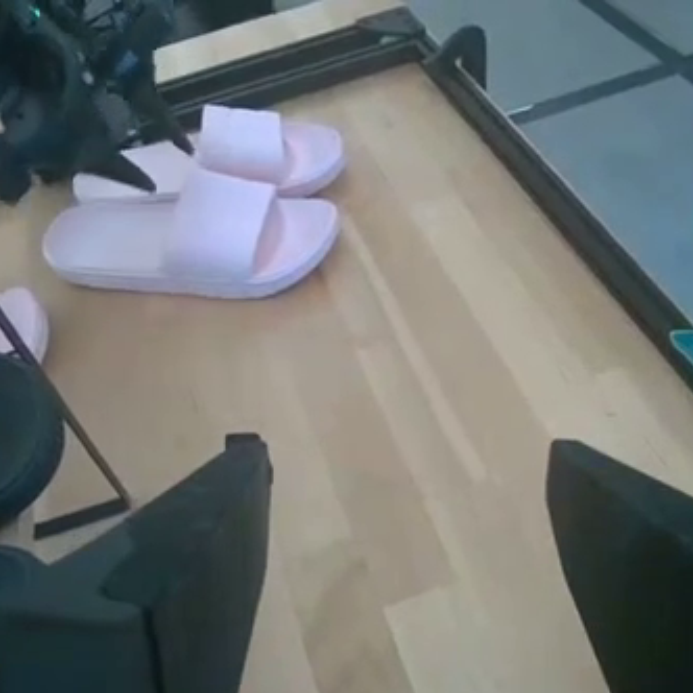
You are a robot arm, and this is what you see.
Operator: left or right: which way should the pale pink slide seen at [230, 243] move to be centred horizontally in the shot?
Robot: Right.
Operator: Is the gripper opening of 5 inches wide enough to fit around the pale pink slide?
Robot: Yes.
